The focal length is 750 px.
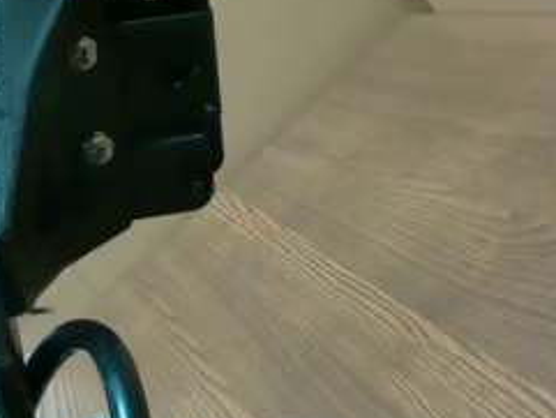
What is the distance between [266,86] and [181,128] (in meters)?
0.924

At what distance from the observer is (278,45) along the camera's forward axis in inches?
42.62

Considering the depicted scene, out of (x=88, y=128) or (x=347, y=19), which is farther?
(x=347, y=19)

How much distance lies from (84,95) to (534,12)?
33.76 inches

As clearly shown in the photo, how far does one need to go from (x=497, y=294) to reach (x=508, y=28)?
16.78 inches

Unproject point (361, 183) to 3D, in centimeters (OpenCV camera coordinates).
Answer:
(8.8, -2.9, 85.6)

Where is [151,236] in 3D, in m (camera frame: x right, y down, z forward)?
(-0.185, 0.040, 1.067)

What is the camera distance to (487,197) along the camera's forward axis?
71.3 centimetres

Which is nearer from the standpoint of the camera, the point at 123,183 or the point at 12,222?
the point at 12,222

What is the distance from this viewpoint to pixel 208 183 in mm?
181

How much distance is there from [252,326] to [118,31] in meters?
0.629

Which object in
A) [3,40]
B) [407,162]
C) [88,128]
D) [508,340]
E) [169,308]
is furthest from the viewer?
[169,308]

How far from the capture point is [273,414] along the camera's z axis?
0.660 metres

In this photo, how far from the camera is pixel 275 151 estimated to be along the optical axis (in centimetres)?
105.2

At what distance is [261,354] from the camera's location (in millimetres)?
729

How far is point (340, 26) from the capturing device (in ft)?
3.640

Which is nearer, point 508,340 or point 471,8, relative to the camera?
point 508,340

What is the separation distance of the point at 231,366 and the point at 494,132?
34.8 centimetres

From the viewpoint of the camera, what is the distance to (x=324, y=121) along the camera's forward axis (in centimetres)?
103.0

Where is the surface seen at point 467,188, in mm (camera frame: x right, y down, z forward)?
(173, -20, 737)

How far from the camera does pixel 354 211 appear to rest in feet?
2.707

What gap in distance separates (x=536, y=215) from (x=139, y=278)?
1.791 feet

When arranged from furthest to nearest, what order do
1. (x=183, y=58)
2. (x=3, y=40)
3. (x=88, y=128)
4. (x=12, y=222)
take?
(x=183, y=58) > (x=88, y=128) > (x=3, y=40) > (x=12, y=222)
